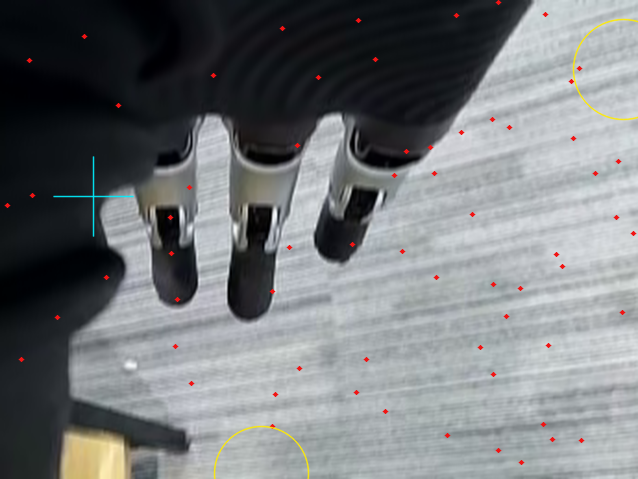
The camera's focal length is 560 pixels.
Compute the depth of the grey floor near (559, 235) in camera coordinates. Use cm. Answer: 58.0 centimetres
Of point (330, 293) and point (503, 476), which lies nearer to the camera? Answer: point (503, 476)
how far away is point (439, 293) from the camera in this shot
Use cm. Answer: 57.9 centimetres
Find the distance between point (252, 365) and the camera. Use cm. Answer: 58.7 centimetres
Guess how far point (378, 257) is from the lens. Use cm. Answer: 60.8 centimetres
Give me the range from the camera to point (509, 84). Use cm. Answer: 66.0 centimetres
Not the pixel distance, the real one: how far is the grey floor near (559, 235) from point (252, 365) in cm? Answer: 31.9 centimetres
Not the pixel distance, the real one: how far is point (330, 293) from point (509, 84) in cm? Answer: 28.5 centimetres
